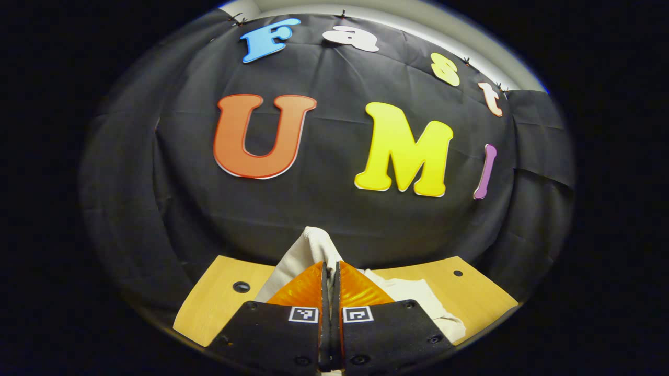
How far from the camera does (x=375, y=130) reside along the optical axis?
435mm

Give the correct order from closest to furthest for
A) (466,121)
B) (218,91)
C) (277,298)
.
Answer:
(277,298)
(218,91)
(466,121)

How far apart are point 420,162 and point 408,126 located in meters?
0.131

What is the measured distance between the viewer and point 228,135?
1.333 ft

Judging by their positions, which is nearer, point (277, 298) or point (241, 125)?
point (277, 298)

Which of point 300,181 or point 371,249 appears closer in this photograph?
point 300,181

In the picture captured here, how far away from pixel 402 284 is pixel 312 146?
1.875ft

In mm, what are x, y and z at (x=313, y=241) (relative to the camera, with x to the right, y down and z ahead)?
(-19, 54, 150)

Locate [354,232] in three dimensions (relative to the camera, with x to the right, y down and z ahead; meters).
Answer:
(0.062, 0.142, 0.495)

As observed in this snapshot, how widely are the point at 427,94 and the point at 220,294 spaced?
974 millimetres

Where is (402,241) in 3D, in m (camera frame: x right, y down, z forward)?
(0.242, 0.199, 0.531)

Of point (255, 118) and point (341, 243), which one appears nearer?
point (255, 118)

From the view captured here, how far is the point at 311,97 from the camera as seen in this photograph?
1.374 feet

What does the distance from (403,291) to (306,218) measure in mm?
408

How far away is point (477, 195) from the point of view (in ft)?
1.706

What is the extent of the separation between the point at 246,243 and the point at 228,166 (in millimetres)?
291

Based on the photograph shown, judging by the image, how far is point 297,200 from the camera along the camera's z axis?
461 mm

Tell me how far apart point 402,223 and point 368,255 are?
17.0cm

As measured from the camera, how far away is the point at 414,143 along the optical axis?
45.0 centimetres

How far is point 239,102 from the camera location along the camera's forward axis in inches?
15.35

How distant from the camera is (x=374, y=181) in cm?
46.1

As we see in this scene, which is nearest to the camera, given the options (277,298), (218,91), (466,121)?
(277,298)

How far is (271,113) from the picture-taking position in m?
0.416
